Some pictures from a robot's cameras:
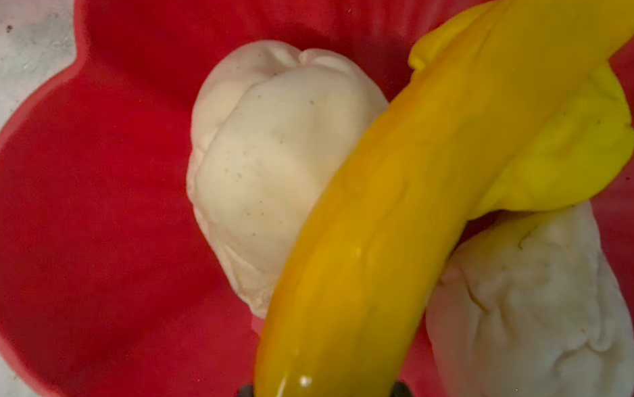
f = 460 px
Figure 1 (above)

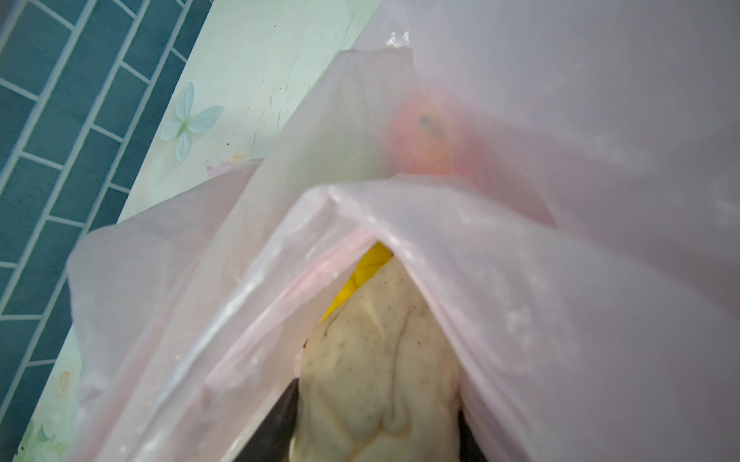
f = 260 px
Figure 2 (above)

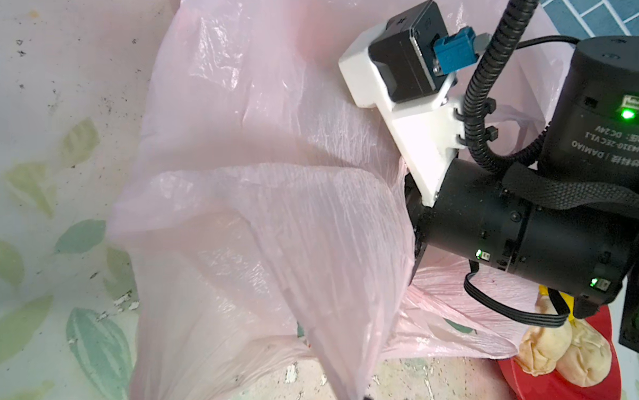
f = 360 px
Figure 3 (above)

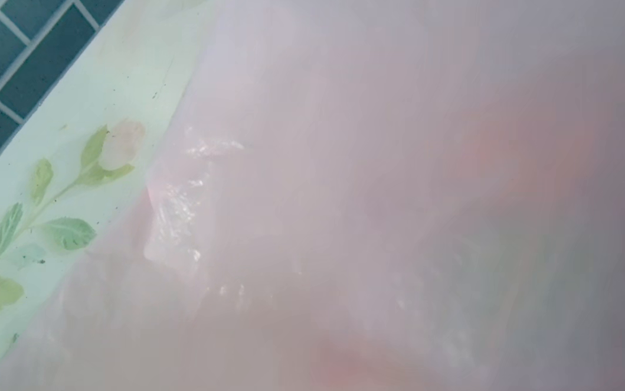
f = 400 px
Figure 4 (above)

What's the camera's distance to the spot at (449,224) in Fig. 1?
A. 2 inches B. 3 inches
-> B.
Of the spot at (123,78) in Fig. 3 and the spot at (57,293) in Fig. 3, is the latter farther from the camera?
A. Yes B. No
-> B.
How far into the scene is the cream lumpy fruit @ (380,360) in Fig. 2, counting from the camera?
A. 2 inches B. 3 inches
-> B.
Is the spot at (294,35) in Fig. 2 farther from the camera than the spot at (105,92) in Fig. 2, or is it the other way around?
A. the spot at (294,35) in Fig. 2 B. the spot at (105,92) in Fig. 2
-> B.
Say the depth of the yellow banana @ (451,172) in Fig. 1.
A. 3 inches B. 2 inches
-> A.
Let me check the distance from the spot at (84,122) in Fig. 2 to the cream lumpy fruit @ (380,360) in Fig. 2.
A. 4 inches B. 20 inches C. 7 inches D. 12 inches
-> B.
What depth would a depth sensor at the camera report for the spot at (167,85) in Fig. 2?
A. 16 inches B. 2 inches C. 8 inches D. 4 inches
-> A.
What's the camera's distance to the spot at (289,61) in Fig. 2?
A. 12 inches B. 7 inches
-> A.
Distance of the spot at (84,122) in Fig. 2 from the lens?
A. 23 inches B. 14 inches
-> B.
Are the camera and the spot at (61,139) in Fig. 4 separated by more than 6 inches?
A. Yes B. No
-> A.
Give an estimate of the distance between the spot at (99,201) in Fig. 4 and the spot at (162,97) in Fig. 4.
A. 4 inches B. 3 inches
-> A.
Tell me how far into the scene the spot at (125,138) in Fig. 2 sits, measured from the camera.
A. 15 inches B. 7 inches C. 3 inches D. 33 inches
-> A.
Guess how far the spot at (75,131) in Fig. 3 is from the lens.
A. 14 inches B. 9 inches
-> B.
